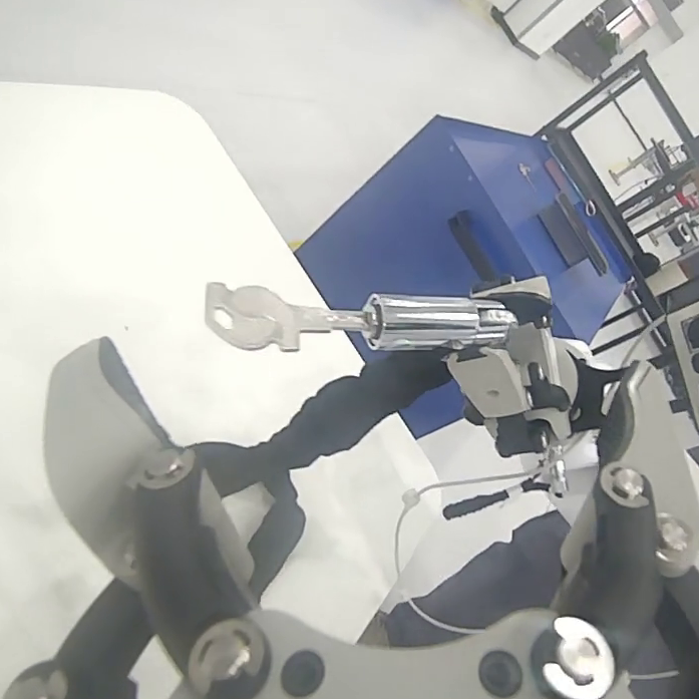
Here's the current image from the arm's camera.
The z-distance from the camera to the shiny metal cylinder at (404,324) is 15 cm.
